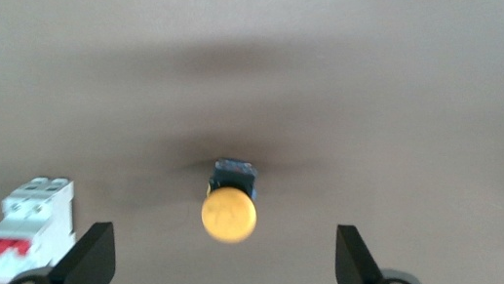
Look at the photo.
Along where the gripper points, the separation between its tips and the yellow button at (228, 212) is 9.8 cm.
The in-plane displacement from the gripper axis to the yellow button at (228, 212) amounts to 0.6 cm left and 3.3 cm down.
